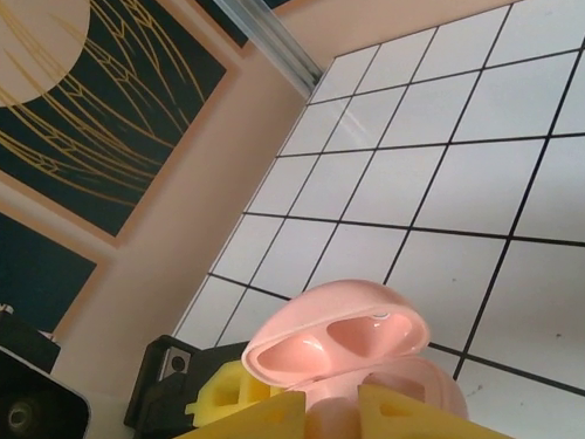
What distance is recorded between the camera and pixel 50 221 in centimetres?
60.5

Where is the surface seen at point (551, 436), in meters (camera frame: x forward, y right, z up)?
(0.256, 0.154, -0.128)

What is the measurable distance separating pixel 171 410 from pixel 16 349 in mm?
47

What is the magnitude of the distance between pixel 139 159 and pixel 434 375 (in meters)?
0.62

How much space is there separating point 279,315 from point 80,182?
58.6 centimetres

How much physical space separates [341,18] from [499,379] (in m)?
0.56

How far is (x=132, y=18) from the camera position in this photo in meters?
0.65

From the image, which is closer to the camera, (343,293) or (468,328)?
(343,293)

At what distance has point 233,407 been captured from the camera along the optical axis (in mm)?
129

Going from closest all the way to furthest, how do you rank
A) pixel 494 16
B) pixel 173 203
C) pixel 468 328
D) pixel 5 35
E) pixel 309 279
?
pixel 468 328
pixel 309 279
pixel 494 16
pixel 5 35
pixel 173 203

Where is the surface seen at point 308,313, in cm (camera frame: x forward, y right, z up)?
(10.6, 0.4, -2.2)

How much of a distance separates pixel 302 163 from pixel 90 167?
0.922 ft

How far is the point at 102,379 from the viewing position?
643 millimetres

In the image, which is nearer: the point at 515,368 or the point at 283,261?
the point at 515,368

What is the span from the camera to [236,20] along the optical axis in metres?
0.74

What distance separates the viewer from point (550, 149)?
1.221ft

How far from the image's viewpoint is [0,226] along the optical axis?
1.884 feet

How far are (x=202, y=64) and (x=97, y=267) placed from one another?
1.093ft

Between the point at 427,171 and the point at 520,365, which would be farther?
the point at 427,171

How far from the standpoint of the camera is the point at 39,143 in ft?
1.95

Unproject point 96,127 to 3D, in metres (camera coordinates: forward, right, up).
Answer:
(0.633, -0.258, 0.122)

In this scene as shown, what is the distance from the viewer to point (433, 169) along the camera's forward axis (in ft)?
1.50

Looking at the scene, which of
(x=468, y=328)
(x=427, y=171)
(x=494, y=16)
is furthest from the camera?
(x=494, y=16)
